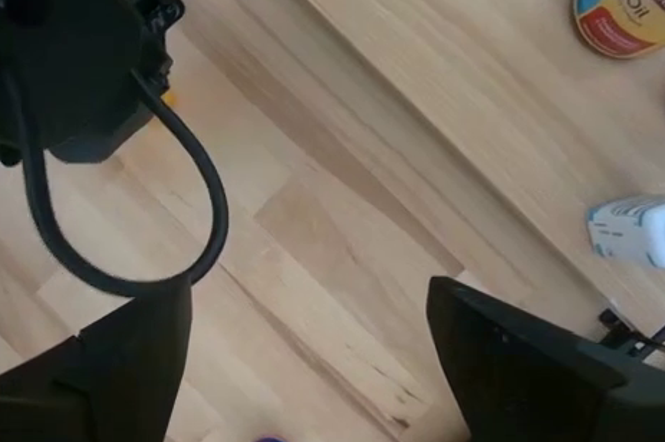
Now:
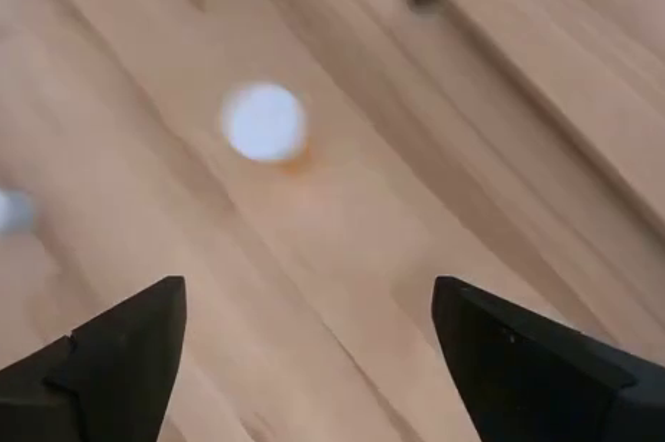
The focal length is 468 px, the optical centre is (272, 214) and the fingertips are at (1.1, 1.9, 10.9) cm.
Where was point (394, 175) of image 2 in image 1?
[251, 120]
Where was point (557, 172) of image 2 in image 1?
[385, 111]
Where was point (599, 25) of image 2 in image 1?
out of view
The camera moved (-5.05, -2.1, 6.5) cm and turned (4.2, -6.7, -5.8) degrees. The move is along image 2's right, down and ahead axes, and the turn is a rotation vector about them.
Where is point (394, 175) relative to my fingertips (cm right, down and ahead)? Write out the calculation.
In image 1: (251, 120)
Lens distortion: small
Without the rotation = (251, 120) rotated by (-4.2, 6.7, 5.8) degrees = (313, 156)
Parallax in x = 313 - 394 = -81 px
Pixels from centre = 313 - 272 = 41 px
Depth = (focal length · move right - pixels from centre · move ahead) / parallax = (468 · (-5.05) - 41 · 6.5) / (-81) = (-2363.4 - 266.5) / (-81) = -2629.9 / (-81) = 32.5 cm
Right of the camera = (x - centre x) · depth / focal length = (394 - 272) · 32.5 / 468 = 8.5 cm
Down from the camera = (y - centre y) · depth / focal length = (175 - 214) · 32.5 / 468 = -2.7 cm
Offset = (right, down, depth) - fingertips = (8.5, -2.7, 32.5) - (1.1, 1.9, 10.9) = (7.4, -4.6, 21.6) cm
Between the fingers? no
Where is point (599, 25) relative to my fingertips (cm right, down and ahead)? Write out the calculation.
In image 1: out of view, so can't triangulate
Depth by eye ≈ 26.1 cm
Right of the camera ≈ 18.5 cm
Down from the camera ≈ -10.7 cm
Offset = (right, down, depth) - fingertips = (18.5, -10.7, 26.1) - (1.1, 1.9, 10.9) = (17.4, -12.6, 15.2) cm
Between the fingers? no
